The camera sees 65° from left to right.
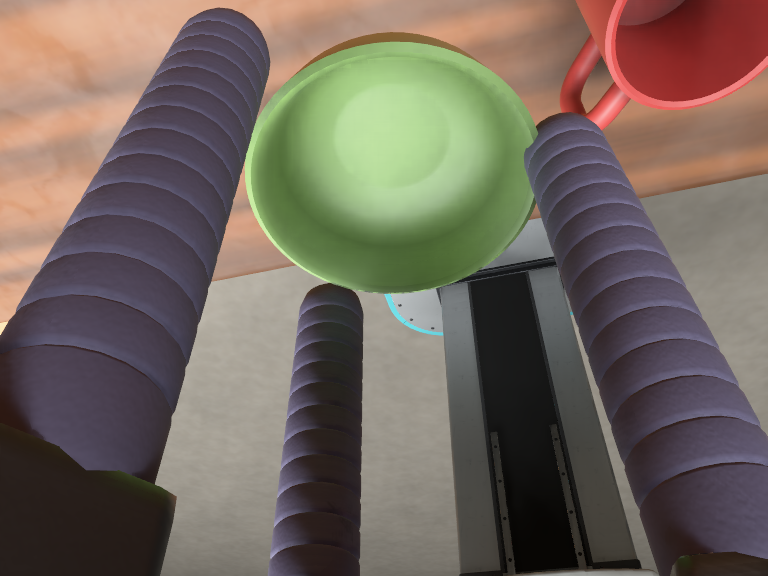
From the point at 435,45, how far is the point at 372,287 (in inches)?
2.42

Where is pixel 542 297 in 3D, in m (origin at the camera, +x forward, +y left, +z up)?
(1.181, -0.311, -0.019)

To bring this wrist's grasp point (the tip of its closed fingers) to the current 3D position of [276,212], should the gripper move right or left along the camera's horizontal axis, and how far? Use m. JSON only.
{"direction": "left", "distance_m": 0.023}

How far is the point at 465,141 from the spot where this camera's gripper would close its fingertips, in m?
0.024

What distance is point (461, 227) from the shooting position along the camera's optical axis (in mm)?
153

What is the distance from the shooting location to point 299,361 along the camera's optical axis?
14.0 centimetres

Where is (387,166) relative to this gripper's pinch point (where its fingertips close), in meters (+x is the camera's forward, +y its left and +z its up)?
(0.013, -0.003, 0.003)

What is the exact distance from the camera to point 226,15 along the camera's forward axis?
0.104 metres

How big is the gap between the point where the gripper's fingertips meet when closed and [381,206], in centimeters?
2.0

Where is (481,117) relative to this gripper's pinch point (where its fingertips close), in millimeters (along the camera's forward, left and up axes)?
(1, -24, 12)

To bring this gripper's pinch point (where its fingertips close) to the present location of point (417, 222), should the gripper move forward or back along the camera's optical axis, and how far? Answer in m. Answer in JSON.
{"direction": "forward", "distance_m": 0.020}

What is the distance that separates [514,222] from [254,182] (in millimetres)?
59

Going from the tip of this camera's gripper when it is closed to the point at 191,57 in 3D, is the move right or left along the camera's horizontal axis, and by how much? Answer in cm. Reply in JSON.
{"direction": "left", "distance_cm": 2.7}

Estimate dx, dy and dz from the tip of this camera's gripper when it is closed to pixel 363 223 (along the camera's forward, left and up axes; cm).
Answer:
(2.0, 0.3, -1.0)

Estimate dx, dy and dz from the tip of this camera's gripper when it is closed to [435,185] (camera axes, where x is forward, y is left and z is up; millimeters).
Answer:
(16, -15, -1)

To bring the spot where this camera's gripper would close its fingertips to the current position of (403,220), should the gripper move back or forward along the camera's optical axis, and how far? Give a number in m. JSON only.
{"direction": "forward", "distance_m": 0.021}

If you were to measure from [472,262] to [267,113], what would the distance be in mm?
60

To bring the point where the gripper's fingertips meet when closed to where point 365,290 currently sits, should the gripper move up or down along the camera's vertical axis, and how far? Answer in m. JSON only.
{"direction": "down", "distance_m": 0.028}

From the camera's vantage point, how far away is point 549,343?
43.30 inches

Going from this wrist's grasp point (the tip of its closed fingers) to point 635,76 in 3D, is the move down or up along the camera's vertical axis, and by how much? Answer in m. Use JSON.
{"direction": "up", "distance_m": 0.070}
